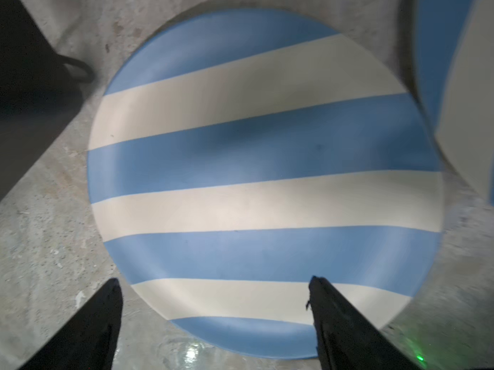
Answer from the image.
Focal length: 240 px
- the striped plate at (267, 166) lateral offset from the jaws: Right 3 centimeters
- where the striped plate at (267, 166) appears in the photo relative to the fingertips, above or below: Above
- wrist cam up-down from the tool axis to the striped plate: Up 2 centimeters
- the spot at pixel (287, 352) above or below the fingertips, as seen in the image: Below
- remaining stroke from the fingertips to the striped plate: 6 centimeters
